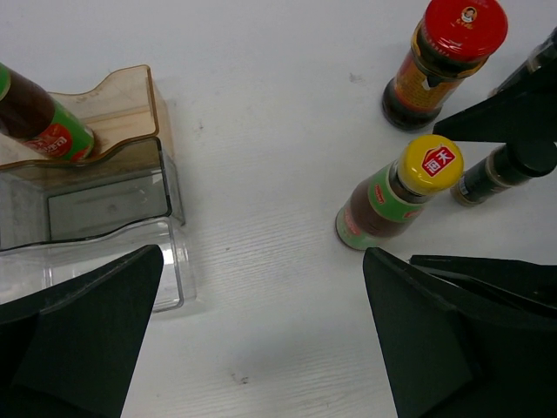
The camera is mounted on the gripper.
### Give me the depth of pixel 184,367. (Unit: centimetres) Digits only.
33.1

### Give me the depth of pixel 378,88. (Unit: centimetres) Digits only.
40.1

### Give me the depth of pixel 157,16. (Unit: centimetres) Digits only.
42.8

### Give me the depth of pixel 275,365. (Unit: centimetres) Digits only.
33.1

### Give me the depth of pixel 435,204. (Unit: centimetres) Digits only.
36.7

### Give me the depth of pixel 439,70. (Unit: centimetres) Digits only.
28.5

